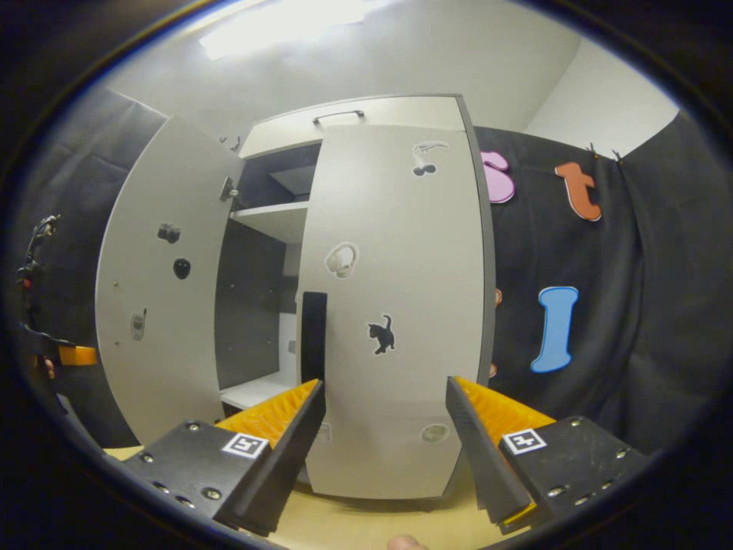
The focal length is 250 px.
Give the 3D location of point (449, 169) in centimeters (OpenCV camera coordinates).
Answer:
(13.3, -19.8, 34.9)

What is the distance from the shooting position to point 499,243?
664mm

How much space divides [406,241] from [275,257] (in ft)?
1.389

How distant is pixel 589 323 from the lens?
554 mm

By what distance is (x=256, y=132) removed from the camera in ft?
1.507

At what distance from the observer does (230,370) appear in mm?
459

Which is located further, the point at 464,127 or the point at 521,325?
the point at 521,325

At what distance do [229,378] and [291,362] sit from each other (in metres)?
0.223

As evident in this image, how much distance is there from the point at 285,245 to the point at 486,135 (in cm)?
82.5

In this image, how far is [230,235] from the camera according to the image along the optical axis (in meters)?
0.452

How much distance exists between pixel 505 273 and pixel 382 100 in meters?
0.639

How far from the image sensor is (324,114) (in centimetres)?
43.8

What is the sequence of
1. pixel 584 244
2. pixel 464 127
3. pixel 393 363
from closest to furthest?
1. pixel 393 363
2. pixel 464 127
3. pixel 584 244

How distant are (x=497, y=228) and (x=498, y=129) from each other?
0.475 meters

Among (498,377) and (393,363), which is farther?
(498,377)

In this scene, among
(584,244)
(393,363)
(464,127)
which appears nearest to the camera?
(393,363)

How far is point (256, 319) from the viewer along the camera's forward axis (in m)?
0.563

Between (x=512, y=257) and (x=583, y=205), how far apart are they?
1.260ft

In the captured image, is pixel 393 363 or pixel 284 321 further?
pixel 284 321

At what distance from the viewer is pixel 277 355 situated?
0.653m

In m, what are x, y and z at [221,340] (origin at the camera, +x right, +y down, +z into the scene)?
(-0.309, 0.152, 0.431)

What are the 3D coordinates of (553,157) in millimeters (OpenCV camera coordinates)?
(678, -502, 600)

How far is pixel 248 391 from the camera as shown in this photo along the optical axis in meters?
0.471
